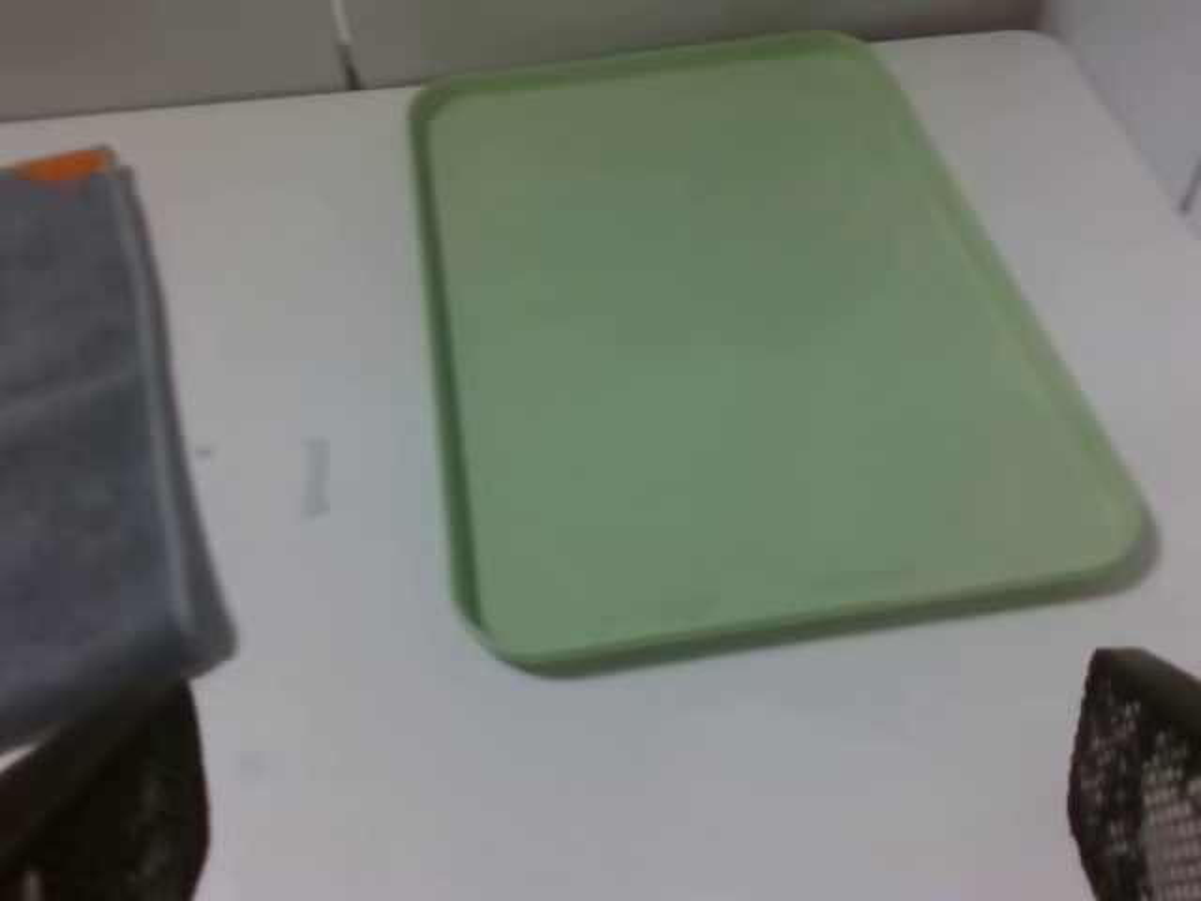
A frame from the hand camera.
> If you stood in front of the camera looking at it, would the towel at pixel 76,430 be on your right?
yes
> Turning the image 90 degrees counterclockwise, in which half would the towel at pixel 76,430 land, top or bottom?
bottom
